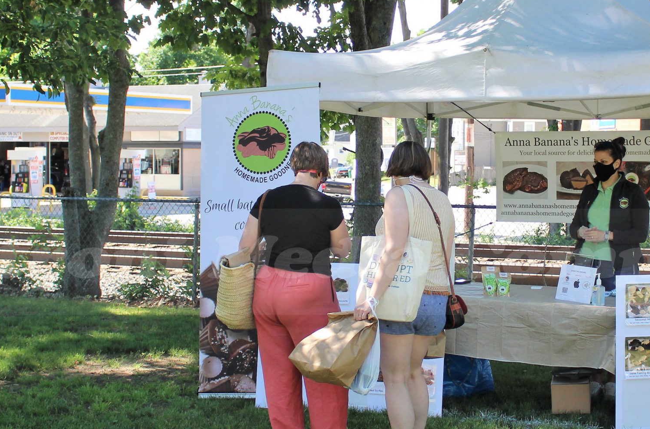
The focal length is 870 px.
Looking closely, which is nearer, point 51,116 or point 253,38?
point 253,38

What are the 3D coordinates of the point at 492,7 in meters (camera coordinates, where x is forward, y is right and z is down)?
(6.85, 1.34, -1.66)

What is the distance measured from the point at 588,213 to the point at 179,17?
18.9 ft

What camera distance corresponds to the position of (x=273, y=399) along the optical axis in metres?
4.99

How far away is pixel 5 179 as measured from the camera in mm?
39796

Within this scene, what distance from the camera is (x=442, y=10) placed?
56.7ft

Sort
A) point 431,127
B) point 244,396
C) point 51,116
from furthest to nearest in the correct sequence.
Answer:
point 51,116, point 431,127, point 244,396

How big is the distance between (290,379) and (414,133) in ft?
39.1

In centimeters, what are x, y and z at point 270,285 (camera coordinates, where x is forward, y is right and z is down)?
(479, -30, 38)

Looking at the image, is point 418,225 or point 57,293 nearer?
point 418,225

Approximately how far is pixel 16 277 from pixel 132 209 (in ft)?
26.8

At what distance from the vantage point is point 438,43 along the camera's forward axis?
6.25 meters

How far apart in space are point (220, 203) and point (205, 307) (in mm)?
806

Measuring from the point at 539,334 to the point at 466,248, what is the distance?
8.50 m

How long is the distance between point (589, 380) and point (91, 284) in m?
7.48

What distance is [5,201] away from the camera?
37102 millimetres

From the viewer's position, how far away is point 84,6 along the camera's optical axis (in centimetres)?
951

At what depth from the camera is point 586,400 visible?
6.00 metres

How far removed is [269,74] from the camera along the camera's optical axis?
6256 mm

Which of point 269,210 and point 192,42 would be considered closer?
point 269,210

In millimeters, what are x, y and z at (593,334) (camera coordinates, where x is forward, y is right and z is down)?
(5714, 1770, 786)

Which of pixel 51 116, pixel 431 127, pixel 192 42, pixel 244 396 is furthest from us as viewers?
pixel 51 116

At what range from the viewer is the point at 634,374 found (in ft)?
17.7
